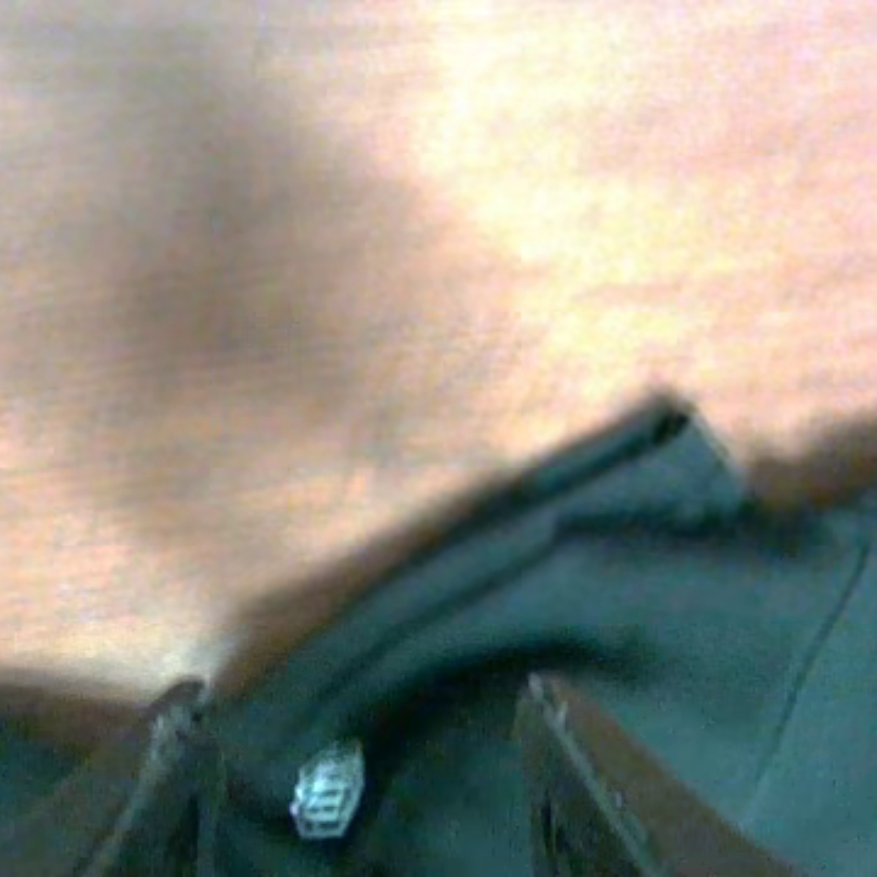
Estimate how much forward motion is left before the fingertips draw level with the fabric at [861, 658]. (Unit: centimetres) Answer in a sentence. It's 9.4 centimeters.
Quick one: lateral offset from the jaws to the fabric at [861, 658]? (Unit: centimetres) Tell me briefly. Approximately 13.3 centimeters right.
